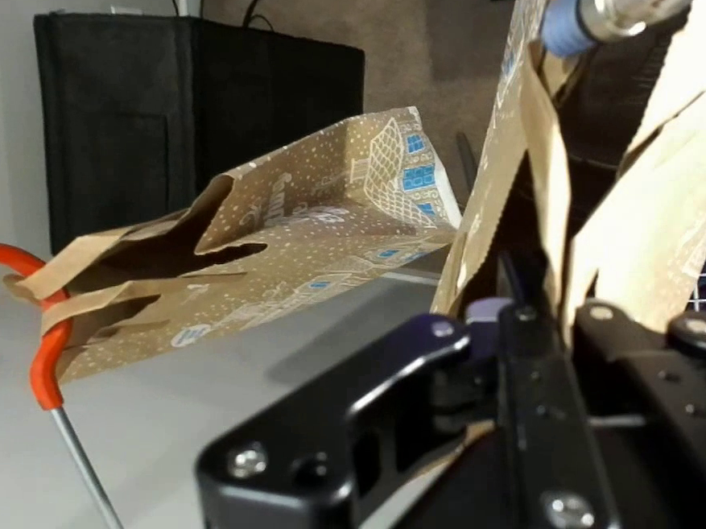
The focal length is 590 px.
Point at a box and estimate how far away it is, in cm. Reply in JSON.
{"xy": [116, 134], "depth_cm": 142.0}
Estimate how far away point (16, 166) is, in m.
1.615
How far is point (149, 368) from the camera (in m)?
1.217
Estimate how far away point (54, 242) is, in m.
1.577
